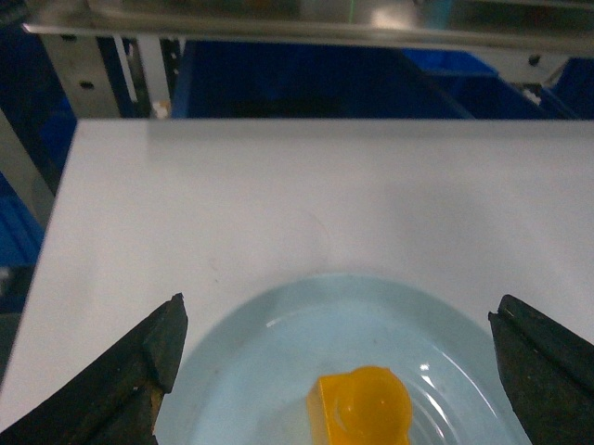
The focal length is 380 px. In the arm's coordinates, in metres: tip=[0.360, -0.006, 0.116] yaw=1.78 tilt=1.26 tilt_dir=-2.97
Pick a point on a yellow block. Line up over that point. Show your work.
Yellow block: at (361, 408)
Going straight down, the gripper lands at: (310, 389)
Offset right in the picture ≈ 0.015 m
Offset up in the picture ≈ -0.011 m
Picture right, in the arm's axes = (cos(yaw), sin(yaw)) = (cos(1.78), sin(1.78)) = (-0.208, 0.978)
Picture up, in the arm's axes = (-sin(yaw), cos(yaw)) = (-0.978, -0.208)
Move = offset right × picture right + offset up × picture up = 0.015 × (-0.208, 0.978) + (-0.011) × (-0.978, -0.208) = (0.008, 0.017) m
Target = tip + move = (0.360, -0.006) + (0.008, 0.017) = (0.368, 0.011) m
Length of the move = √(0.008² + 0.017²) = 0.019 m
Already lined up (within 0.02 m)? 0.019 < 0.02, so yes
